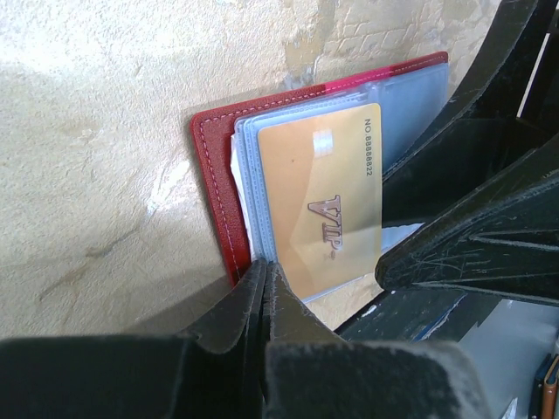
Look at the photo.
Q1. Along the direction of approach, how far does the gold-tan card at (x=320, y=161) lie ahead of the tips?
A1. For the fingertips to be even with the gold-tan card at (x=320, y=161), the arm must advance 26 mm.

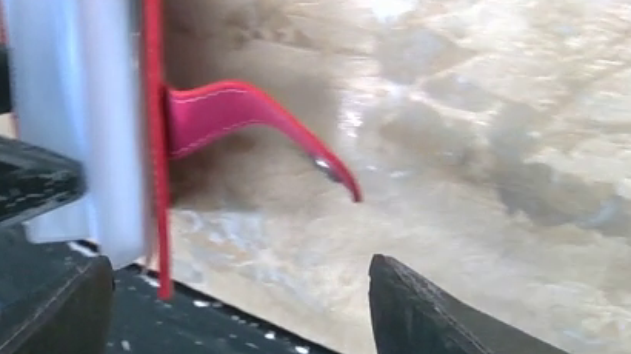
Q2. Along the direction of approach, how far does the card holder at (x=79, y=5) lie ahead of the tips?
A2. For the fingertips to be even with the card holder at (x=79, y=5), the arm must advance 68 mm.

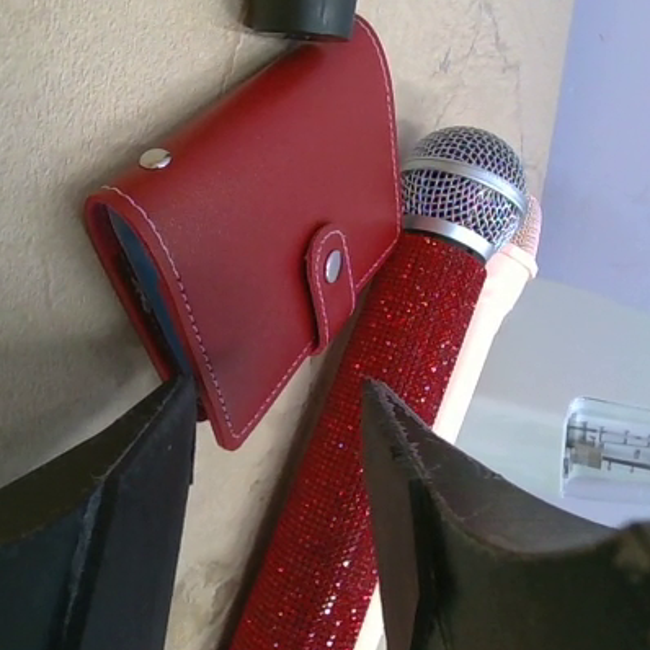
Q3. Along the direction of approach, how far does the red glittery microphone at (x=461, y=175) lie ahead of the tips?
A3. For the fingertips to be even with the red glittery microphone at (x=461, y=175), the arm must advance 94 mm.

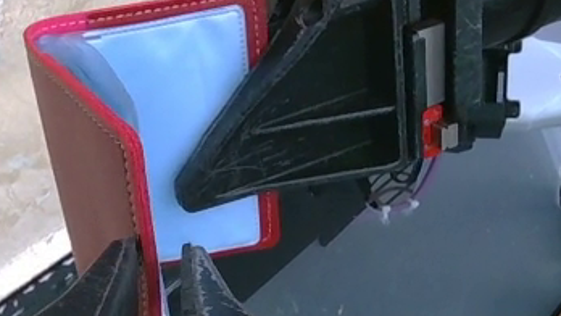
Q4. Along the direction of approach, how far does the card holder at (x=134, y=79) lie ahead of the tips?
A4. For the fingertips to be even with the card holder at (x=134, y=79), the arm must advance 64 mm.

